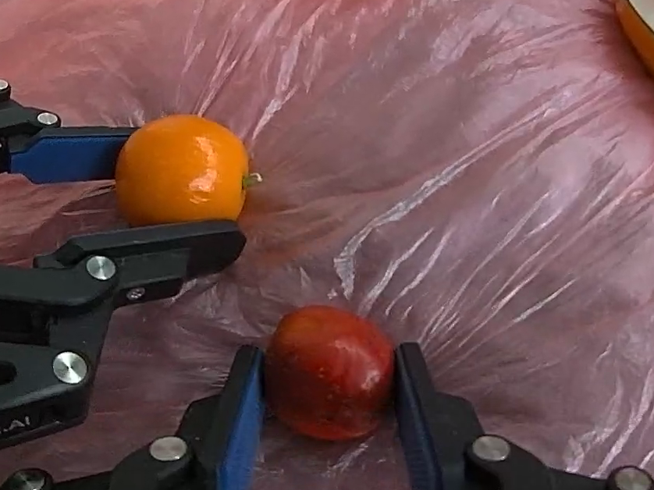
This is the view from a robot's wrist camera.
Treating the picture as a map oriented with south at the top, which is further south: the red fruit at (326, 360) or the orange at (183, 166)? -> the orange
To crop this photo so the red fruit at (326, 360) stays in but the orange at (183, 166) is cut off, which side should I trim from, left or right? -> left
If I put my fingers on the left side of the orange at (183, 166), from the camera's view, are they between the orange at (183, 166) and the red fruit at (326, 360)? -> no
